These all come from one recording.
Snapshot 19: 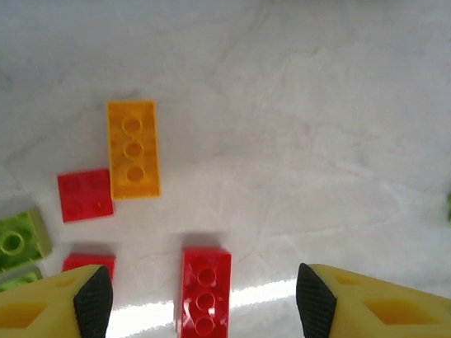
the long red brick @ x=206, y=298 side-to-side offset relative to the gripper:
Right: 3 millimetres
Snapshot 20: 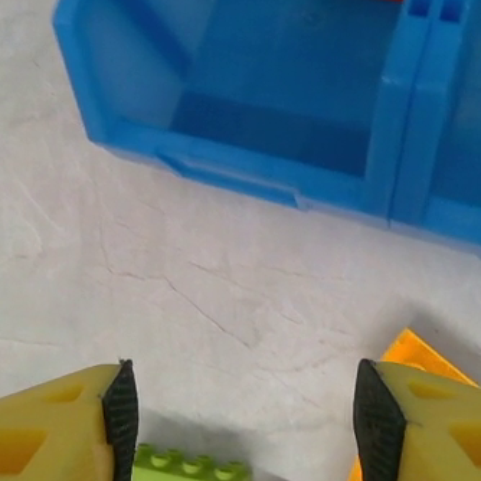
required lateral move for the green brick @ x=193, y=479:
Left
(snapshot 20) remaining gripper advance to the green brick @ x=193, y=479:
99 millimetres
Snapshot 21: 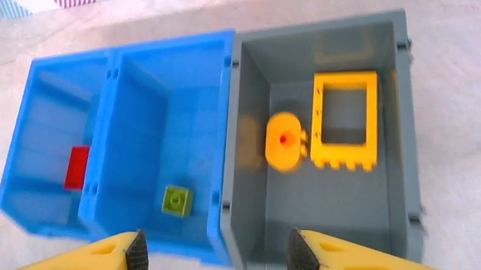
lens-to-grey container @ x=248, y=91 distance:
338 millimetres
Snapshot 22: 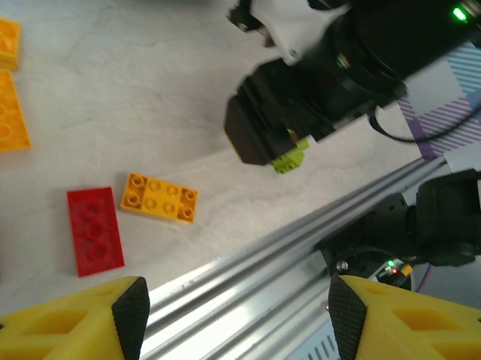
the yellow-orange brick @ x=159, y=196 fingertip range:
174 millimetres
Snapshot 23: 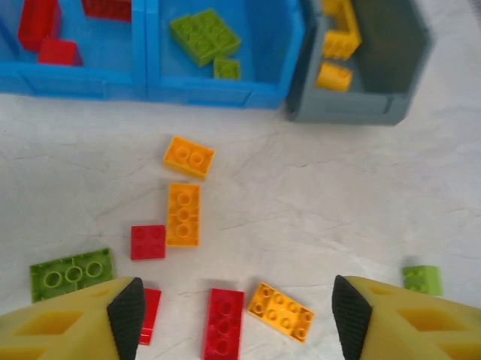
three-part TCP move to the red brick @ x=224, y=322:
Left: 11 millimetres, down: 162 millimetres, forward: 116 millimetres
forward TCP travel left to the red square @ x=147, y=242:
155 millimetres
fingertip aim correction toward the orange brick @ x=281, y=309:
Right: 44 millimetres, down: 164 millimetres
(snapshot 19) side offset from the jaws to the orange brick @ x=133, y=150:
Left: 45 millimetres
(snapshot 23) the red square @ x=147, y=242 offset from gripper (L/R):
Left: 83 millimetres
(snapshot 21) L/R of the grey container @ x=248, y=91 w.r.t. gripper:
Right
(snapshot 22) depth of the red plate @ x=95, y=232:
220 millimetres
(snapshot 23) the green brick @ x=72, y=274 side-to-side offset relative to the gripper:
Left: 142 millimetres
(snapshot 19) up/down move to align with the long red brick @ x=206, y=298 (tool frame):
Down: 105 millimetres
